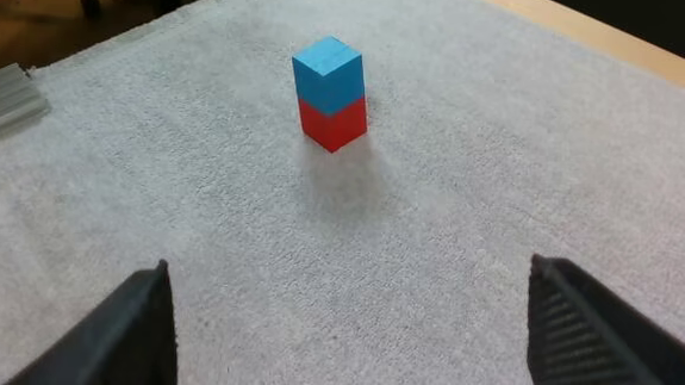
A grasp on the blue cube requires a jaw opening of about 6.1 centimetres.
